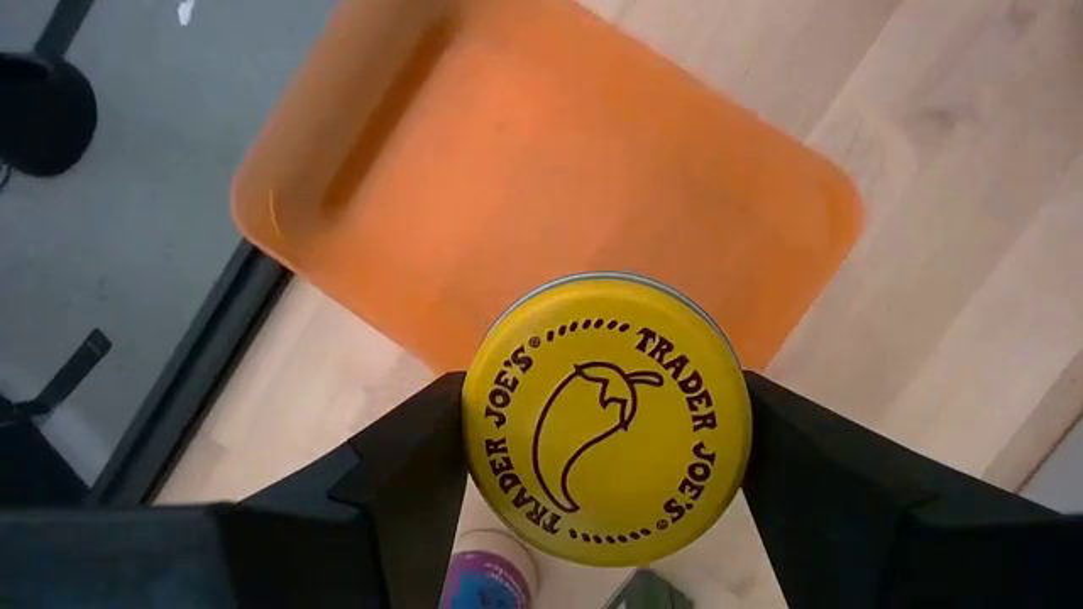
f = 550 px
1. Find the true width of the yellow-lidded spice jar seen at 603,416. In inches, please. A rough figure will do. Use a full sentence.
The real-world width of the yellow-lidded spice jar seen at 603,416 is close to 2 inches.
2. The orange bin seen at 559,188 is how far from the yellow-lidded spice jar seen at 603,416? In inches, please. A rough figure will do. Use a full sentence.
Going straight from the yellow-lidded spice jar seen at 603,416 to the orange bin seen at 559,188 covers 7 inches.
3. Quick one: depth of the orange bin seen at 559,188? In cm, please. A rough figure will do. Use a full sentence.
Measured from the camera, the orange bin seen at 559,188 is 24 centimetres away.
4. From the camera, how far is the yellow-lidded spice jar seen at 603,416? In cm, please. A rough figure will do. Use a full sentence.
Seen from the camera, the yellow-lidded spice jar seen at 603,416 lies at a depth of 9 centimetres.
